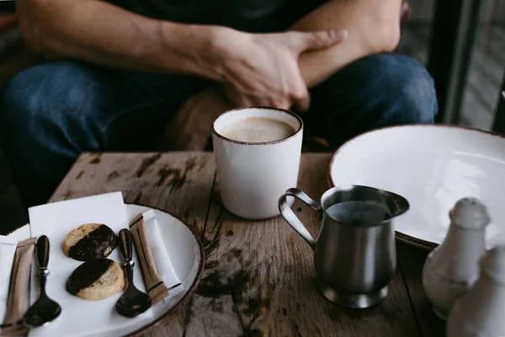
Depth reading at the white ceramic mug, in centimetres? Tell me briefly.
It's about 67.1 centimeters away.

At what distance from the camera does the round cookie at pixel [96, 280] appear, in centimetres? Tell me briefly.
The round cookie at pixel [96, 280] sits about 60.6 centimeters away.

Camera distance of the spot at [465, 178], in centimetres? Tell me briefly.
About 74.4 centimeters.

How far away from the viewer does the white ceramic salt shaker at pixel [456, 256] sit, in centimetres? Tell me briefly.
I'd say 53.4 centimeters.

